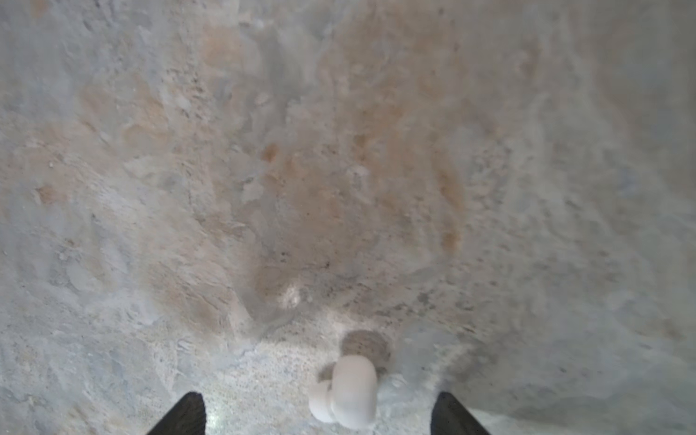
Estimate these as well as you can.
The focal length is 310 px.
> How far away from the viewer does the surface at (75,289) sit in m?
0.118 meters
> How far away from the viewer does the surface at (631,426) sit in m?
0.097 meters
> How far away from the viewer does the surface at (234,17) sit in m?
0.083 meters
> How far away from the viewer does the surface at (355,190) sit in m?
0.090 meters
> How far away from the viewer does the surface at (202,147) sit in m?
0.094 meters
